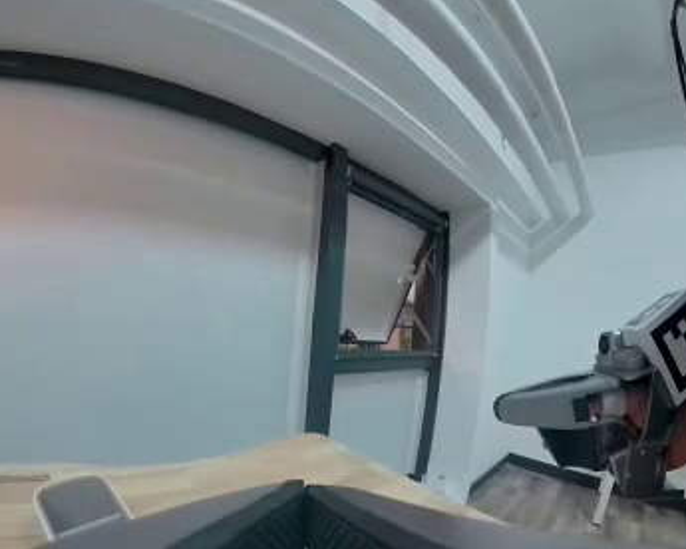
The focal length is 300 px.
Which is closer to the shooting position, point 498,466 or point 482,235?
point 482,235

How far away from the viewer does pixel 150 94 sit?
81.1 cm

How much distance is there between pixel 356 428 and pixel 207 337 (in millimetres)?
895

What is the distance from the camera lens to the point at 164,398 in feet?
2.59

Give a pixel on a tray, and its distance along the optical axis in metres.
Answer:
(78,506), 0.199 metres

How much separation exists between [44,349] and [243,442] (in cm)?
76.2

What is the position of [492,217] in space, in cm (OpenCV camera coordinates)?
(87.8, -35.3, 174.5)

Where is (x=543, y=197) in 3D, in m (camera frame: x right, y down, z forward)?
(1.491, -0.613, 2.104)

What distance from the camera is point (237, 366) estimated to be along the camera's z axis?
0.99m

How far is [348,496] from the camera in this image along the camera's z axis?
0.09m

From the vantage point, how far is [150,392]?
29.98 inches

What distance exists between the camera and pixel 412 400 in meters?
1.70

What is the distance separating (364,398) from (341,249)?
744 millimetres

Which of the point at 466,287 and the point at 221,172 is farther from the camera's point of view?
the point at 466,287

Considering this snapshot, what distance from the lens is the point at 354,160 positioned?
1416 millimetres

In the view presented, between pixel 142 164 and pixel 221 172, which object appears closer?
pixel 142 164

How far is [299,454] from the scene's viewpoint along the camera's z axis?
59.9 centimetres

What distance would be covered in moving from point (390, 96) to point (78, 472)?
1520 mm
